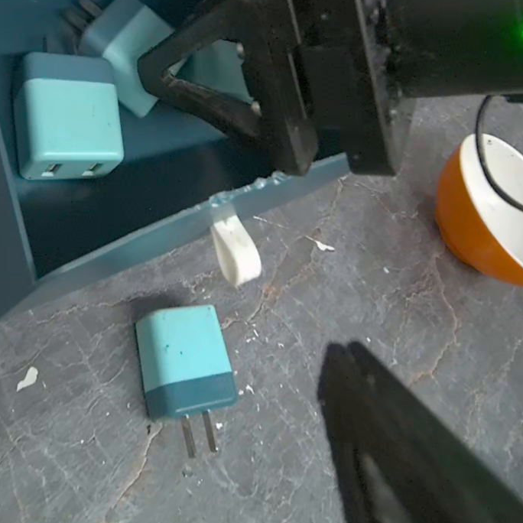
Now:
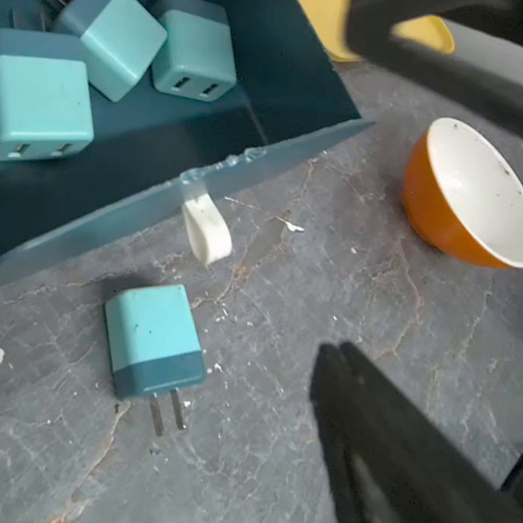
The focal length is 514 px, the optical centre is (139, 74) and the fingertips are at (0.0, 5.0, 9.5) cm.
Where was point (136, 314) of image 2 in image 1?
[166, 334]
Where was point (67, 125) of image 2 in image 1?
[98, 145]
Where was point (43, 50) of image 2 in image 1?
[75, 73]
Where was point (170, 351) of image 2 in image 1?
[200, 372]
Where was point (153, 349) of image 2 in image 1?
[184, 369]
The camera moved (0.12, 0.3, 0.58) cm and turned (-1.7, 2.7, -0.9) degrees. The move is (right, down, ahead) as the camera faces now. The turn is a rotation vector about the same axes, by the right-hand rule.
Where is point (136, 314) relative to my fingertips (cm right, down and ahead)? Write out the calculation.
In image 1: (166, 334)
Lens distortion: small
Corrected for the turn = (166, 334) rotated by (1.7, -2.7, 0.9) degrees = (138, 315)
Shift in x = 138 − 136 = 2 px, too small to triangulate
Estimated depth ≈ 25.4 cm
Right of the camera ≈ -0.1 cm
Down from the camera ≈ 11.1 cm
From the fingertips = (right, down, depth) − fingertips = (-0.1, 11.1, 25.4) − (0.0, 5.0, 9.5) = (-0.1, 6.1, 15.9) cm
Between the fingers? no
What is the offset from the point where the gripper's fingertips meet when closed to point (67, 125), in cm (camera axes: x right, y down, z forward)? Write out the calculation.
In image 1: (98, 145)
Lens distortion: small
Corrected for the turn = (98, 145) rotated by (1.7, -2.7, 0.9) degrees = (73, 129)
Shift in x = 73 − 67 = 6 px, too small to triangulate
Estimated depth ≈ 20.2 cm
Right of the camera = (x − centre x) × depth / focal length = (67 − 139) × 20.2 / 514 = -2.8 cm
Down from the camera = (y − centre y) × depth / focal length = (125 − 74) × 20.2 / 514 = 2.0 cm
From the fingertips = (right, down, depth) − fingertips = (-2.8, 2.0, 20.2) − (0.0, 5.0, 9.5) = (-2.8, -3.0, 10.7) cm
Between the fingers? no
